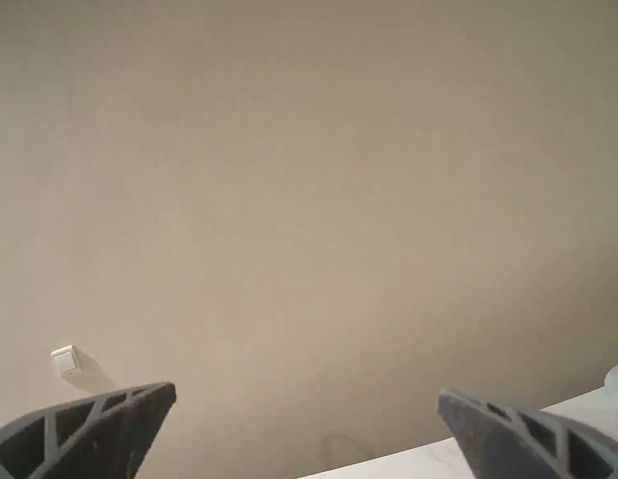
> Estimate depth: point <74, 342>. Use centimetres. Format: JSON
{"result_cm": 107.9}
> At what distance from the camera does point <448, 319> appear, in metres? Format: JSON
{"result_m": 1.003}
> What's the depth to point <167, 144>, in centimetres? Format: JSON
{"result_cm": 106.1}
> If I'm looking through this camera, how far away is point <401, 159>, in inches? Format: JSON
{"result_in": 40.0}
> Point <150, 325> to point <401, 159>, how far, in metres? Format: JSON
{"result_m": 0.803}
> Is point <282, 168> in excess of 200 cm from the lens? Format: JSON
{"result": false}
